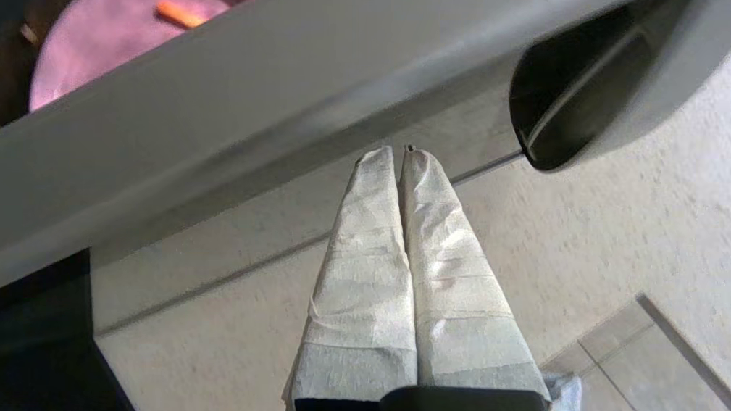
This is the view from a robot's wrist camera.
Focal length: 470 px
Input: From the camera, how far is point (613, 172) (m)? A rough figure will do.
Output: Roughly 0.35 m.
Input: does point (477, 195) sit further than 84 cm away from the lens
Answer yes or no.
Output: No.
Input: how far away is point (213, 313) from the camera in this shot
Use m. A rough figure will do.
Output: Roughly 0.38 m.
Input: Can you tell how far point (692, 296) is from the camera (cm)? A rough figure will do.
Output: Roughly 34 cm.
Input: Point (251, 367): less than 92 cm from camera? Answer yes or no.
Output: Yes.
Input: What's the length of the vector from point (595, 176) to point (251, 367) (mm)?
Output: Roughly 306 mm.
